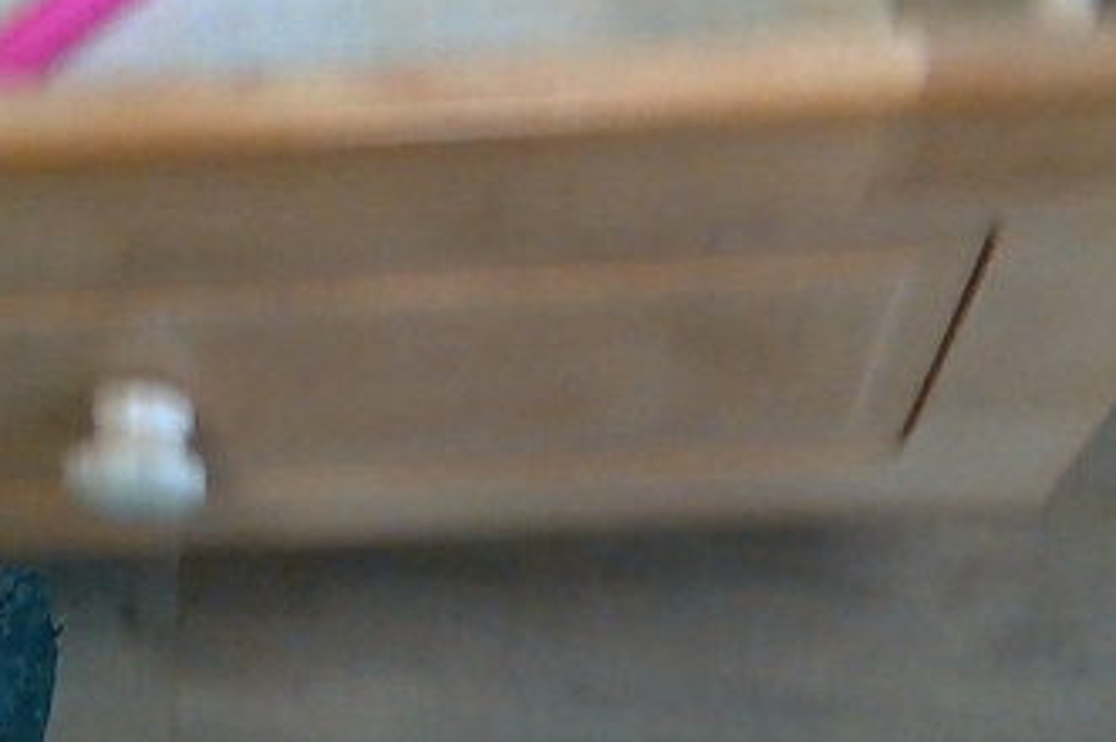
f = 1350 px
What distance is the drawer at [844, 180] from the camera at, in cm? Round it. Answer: About 20 cm
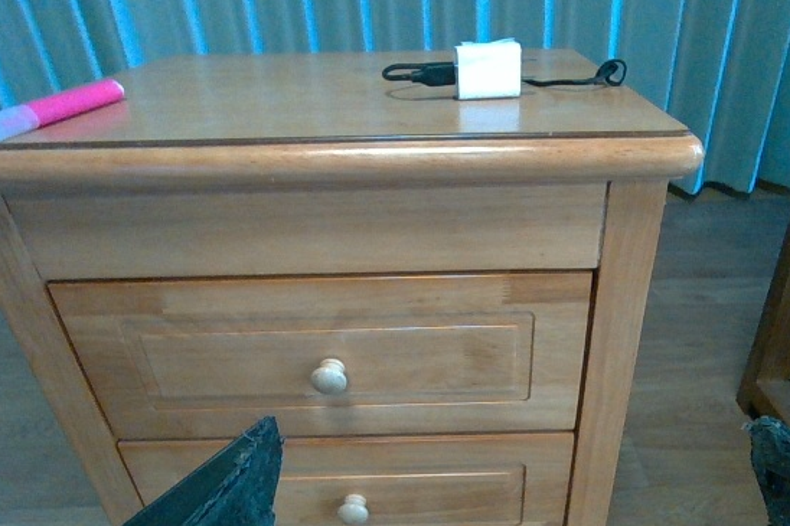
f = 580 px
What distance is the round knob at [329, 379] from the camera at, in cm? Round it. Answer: About 41 cm
